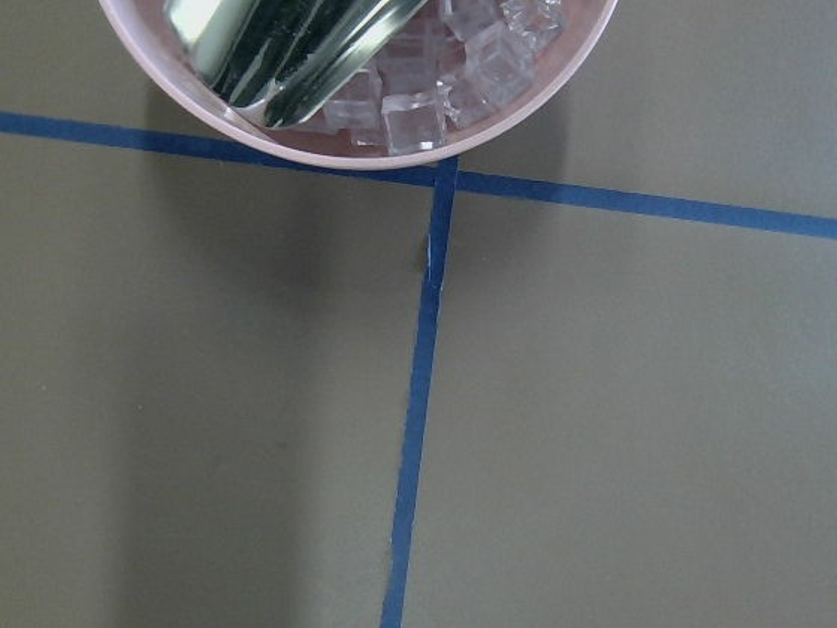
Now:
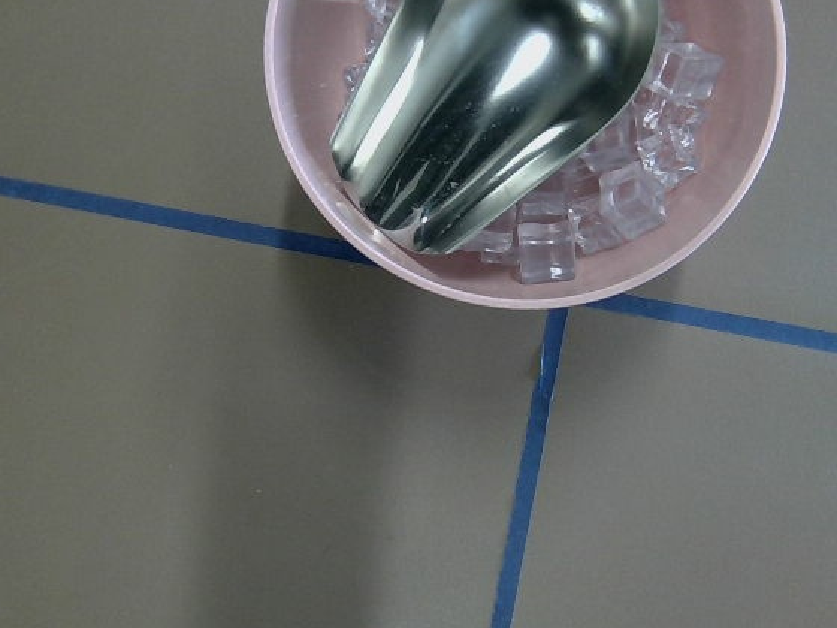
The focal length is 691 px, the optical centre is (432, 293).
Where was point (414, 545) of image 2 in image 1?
[309, 449]
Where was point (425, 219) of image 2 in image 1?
[276, 91]
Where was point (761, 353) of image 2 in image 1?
[651, 229]
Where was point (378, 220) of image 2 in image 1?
[229, 98]
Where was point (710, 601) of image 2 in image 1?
[613, 482]
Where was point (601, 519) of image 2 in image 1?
[499, 408]
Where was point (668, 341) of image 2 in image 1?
[557, 223]
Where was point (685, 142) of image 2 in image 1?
[551, 0]
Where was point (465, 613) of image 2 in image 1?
[366, 514]
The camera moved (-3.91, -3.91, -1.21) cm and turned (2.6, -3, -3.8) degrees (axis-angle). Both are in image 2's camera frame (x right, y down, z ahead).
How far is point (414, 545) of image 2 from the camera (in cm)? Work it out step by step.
In image 1: (309, 449)
Lens distortion: small
Without the rotation = (309, 449) rotated by (-2.6, 3, 3.8) degrees = (334, 473)
Disparity in x = 334 - 414 = -80 px
Pixels from centre = 334 - 432 = -98 px
Depth = (focal length · move right - pixels from centre · move ahead) / disparity = (691 · (-3.91) - (-98) · (-1.21)) / (-80) = (-2701.81 - 118.58) / (-80) = -2820.39 / (-80) = 35.3 cm
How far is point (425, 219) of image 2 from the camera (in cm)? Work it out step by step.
In image 1: (276, 91)
Lens distortion: small
Without the rotation = (276, 91) rotated by (-2.6, 3, 3.8) degrees = (328, 118)
Disparity in y = 118 - 219 = -101 px
Pixels from centre = 118 - 293 = -175 px
Depth = (focal length · move down - pixels from centre · move ahead) / disparity = (691 · (-3.91) - (-175) · (-1.21)) / (-101) = (-2701.81 - 211.75) / (-101) = -2913.56 / (-101) = 28.8 cm
